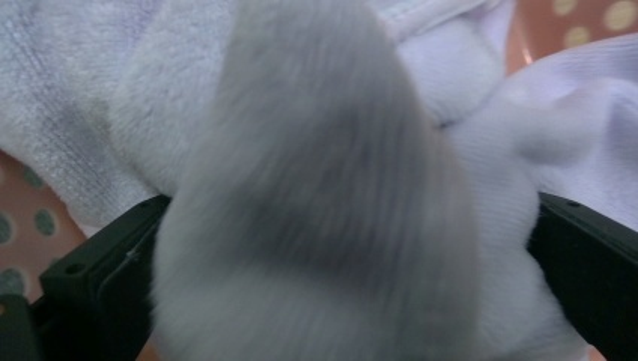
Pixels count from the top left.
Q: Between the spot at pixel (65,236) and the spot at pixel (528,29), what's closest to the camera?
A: The spot at pixel (65,236).
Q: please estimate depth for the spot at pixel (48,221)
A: ~0.086 m.
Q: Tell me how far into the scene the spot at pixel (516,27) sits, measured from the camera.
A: ~0.133 m.
